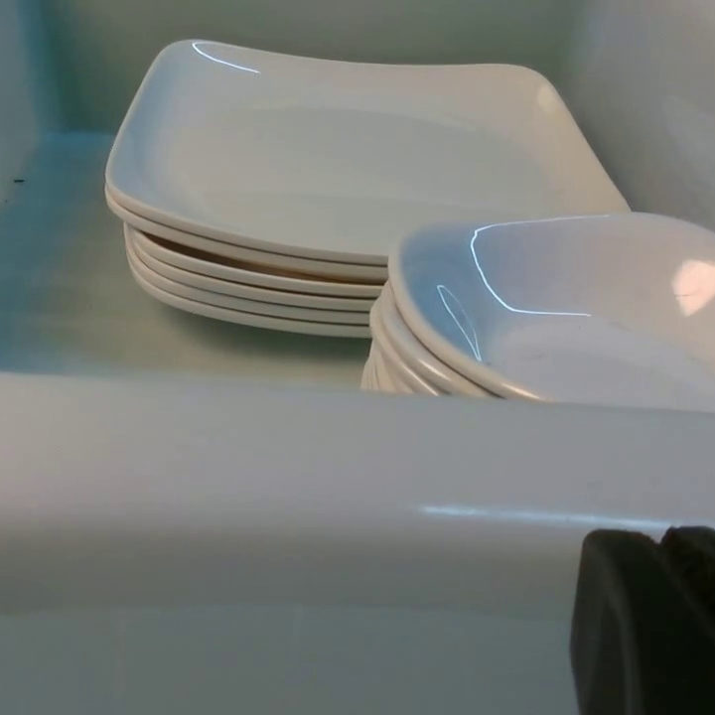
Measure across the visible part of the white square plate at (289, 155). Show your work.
Actual size ≈ 24.0 cm
Opposite edges: (117, 139), (608, 178)
Apparent size = sqrt((608 - 117)^2 + (178 - 139)^2) = 493 px
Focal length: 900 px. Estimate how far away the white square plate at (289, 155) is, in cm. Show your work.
Distance = focal length * actual size / apparent size = 900 * 24.0 / 493 = 43.8 cm
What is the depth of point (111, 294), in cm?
43.4
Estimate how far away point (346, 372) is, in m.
0.40
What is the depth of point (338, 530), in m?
0.12
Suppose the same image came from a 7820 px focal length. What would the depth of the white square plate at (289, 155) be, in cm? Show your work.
Distance = focal length * actual size / apparent size = 7820 * 24.0 / 493 = 380.7 cm
